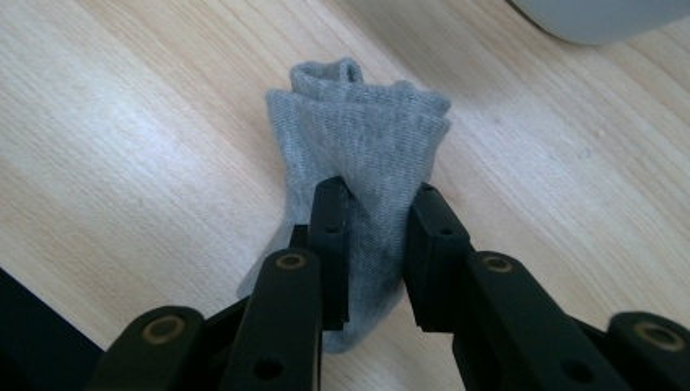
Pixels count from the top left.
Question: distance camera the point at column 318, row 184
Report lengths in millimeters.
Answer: approximately 93 millimeters

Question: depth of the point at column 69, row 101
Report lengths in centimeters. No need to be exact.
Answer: approximately 13 centimeters

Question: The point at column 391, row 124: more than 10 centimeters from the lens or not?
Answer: no

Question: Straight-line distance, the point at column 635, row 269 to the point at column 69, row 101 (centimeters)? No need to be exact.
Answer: approximately 23 centimeters

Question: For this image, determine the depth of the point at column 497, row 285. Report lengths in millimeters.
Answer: approximately 63 millimeters

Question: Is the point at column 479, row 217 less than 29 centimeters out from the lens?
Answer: yes

